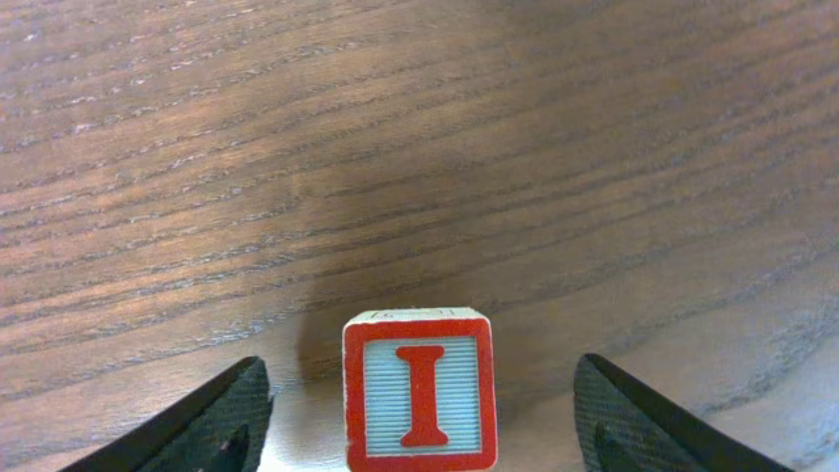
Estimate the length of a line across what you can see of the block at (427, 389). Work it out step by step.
True size ≈ 2.9 cm
Edge pixels: (344, 393), (493, 387)
Size in pixels = sqrt((493 - 344)^2 + (393 - 387)^2) = 149 px
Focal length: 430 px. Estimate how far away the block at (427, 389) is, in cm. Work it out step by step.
Depth = focal length * true size / size in pixels = 430 * 2.9 / 149 = 8.4 cm
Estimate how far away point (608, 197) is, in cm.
11.8
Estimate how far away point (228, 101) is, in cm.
12.1
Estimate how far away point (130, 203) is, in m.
0.117
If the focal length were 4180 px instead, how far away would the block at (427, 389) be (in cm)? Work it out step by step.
Depth = focal length * true size / size in pixels = 4180 * 2.9 / 149 = 81.4 cm
